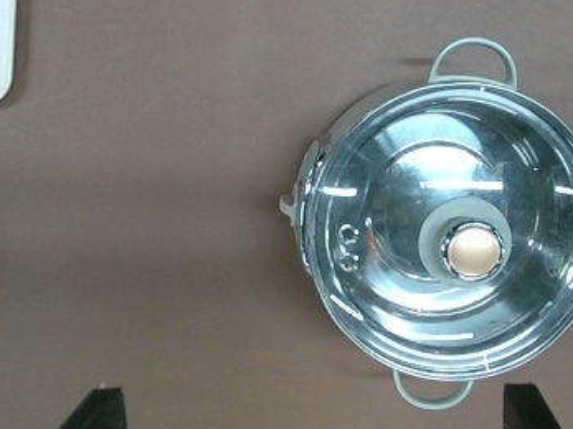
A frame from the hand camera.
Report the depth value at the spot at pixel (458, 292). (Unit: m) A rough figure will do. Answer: 0.59m.
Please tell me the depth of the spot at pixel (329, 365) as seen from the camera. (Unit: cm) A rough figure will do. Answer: 66cm.
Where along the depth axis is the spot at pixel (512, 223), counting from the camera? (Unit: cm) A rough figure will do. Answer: 59cm.
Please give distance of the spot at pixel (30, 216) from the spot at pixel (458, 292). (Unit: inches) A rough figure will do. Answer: 16in.
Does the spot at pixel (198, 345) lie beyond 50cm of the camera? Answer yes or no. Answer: Yes.
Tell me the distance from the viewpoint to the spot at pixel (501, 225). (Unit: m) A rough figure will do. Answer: 0.45m.
